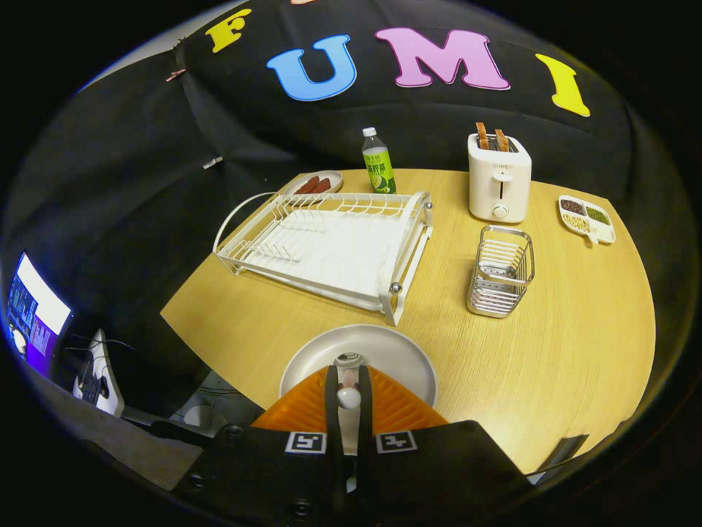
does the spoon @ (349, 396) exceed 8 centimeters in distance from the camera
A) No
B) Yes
B) Yes
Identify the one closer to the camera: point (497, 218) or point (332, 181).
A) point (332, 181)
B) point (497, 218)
B) point (497, 218)
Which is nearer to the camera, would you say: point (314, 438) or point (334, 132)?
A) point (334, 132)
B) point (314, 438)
B) point (314, 438)
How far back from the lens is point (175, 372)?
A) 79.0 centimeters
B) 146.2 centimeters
A) 79.0 centimeters
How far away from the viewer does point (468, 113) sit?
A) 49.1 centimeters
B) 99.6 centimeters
A) 49.1 centimeters
